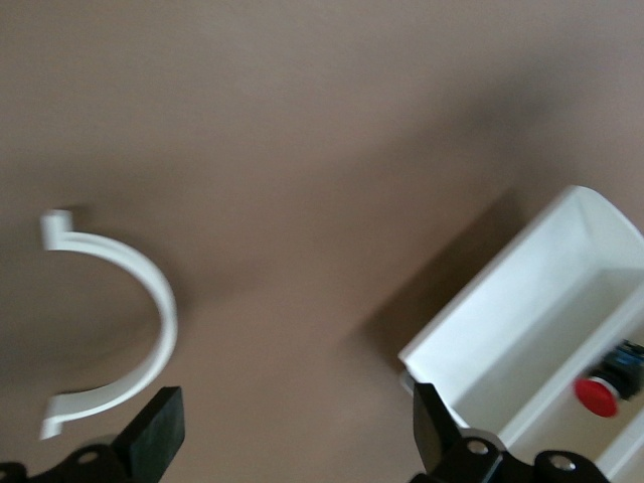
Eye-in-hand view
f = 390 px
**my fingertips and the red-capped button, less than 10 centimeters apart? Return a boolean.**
False

